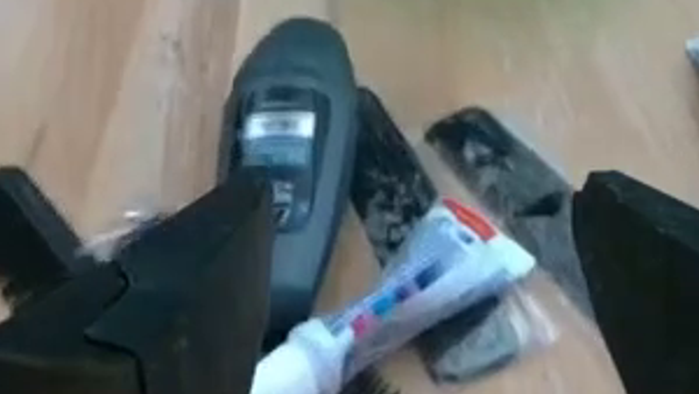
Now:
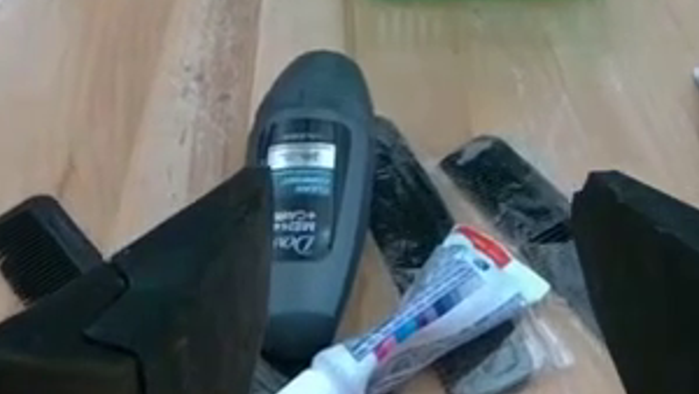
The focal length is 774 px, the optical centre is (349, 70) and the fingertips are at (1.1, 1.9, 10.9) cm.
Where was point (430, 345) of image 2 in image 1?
[411, 320]
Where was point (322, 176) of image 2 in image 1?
[300, 145]
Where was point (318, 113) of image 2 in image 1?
[297, 81]
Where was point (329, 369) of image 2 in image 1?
[305, 345]
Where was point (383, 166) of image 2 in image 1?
[364, 136]
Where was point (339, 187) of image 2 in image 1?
[317, 157]
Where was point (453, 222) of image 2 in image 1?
[436, 194]
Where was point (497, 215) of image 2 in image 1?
[482, 187]
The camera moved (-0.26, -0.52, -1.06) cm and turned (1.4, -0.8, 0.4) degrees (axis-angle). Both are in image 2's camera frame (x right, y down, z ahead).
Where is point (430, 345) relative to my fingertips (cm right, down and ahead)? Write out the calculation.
In image 1: (411, 320)
Lens distortion: small
Corrected for the turn = (411, 320) rotated by (-1.4, 0.8, -0.4) degrees = (424, 341)
Disparity in x = 424 - 430 = -6 px, too small to triangulate
Depth: about 22.4 cm
Right of the camera = (x - centre x) * depth / focal length = (430 - 349) * 22.4 / 774 = 2.3 cm
Down from the camera = (y - centre y) * depth / focal length = (345 - 70) * 22.4 / 774 = 8.0 cm
From the fingertips = (right, down, depth) - fingertips = (2.3, 8.0, 22.4) - (1.1, 1.9, 10.9) = (1.2, 6.1, 11.5) cm
Is that point where the fingertips would close? no
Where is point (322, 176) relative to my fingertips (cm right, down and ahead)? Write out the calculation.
In image 1: (300, 145)
Lens distortion: small
Corrected for the turn = (300, 145) rotated by (-1.4, 0.8, -0.4) degrees = (311, 164)
Disparity in y = 164 - 176 = -12 px
Pixels from centre = 164 - 70 = 94 px
Depth = (focal length * move down - pixels from centre * move ahead) / disparity = (774 * (-0.52) - 94 * (-1.06)) / (-12) = (-402.48 - (-99.64)) / (-12) = -302.84 / (-12) = 25.2 cm
Right of the camera = (x - centre x) * depth / focal length = (322 - 349) * 25.2 / 774 = -0.9 cm
Down from the camera = (y - centre y) * depth / focal length = (176 - 70) * 25.2 / 774 = 3.5 cm
From the fingertips = (right, down, depth) - fingertips = (-0.9, 3.5, 25.2) - (1.1, 1.9, 10.9) = (-2.0, 1.6, 14.3) cm
Is that point where the fingertips would close? no
